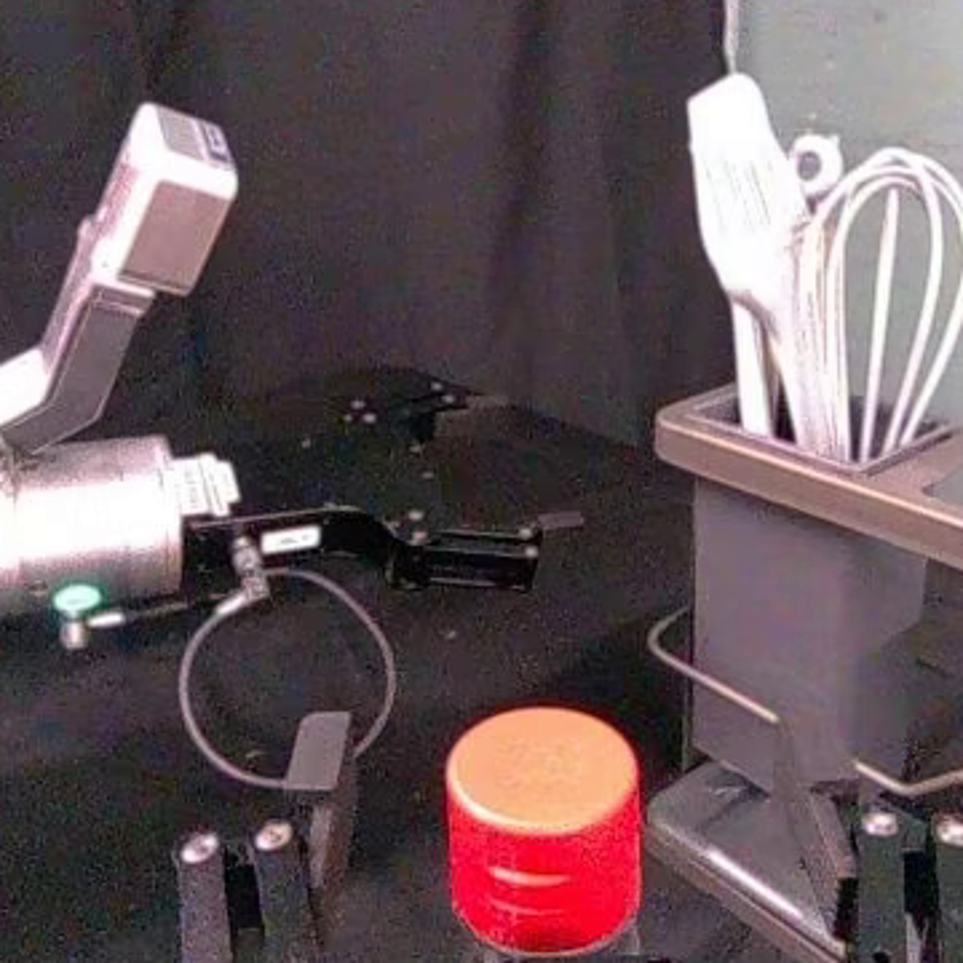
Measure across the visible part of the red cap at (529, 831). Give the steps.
Actual span ≈ 2.9 cm
Edges: (448, 831), (643, 831)
Span in the image = 643 − 448 = 195 px
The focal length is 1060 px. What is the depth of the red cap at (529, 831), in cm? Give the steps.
Distance = focal length × actual span ÷ span in the image = 1060 × 2.9 ÷ 195 = 15.8 cm
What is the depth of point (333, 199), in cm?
85.4
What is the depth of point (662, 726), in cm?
44.1
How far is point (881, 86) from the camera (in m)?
0.843
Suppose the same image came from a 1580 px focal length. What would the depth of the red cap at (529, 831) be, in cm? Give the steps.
Distance = focal length × actual span ÷ span in the image = 1580 × 2.9 ÷ 195 = 23.5 cm
